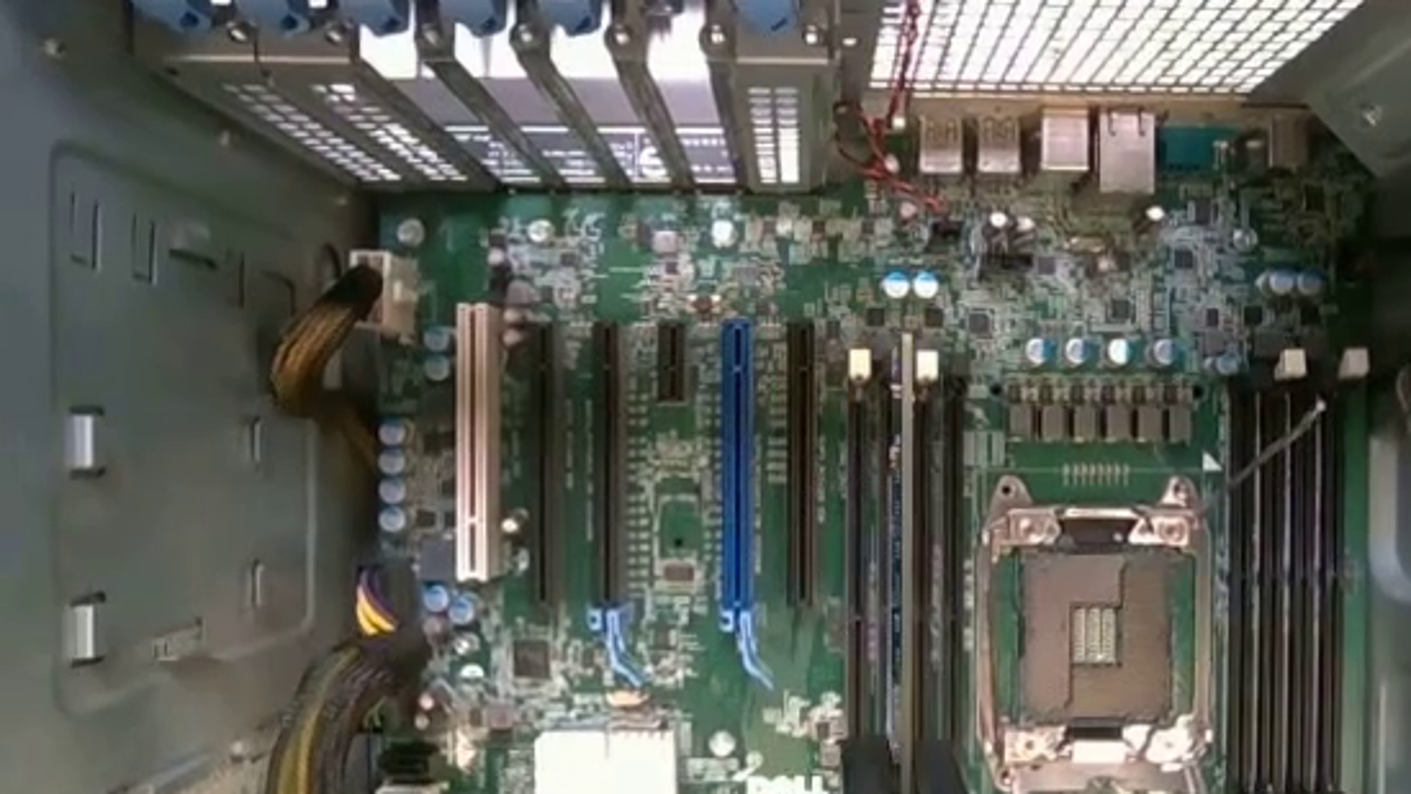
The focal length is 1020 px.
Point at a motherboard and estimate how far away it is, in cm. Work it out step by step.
Pixel: (756, 479)
Edge pixels: (379, 533), (1363, 513)
Size in pixels = sqrt((1363 - 379)^2 + (533 - 513)^2) = 984 px
True size ≈ 32.0 cm
Depth = focal length * true size / size in pixels = 1020 * 32.0 / 984 = 33.2 cm
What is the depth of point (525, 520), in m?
0.320
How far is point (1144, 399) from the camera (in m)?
0.328
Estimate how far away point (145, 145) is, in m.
0.220
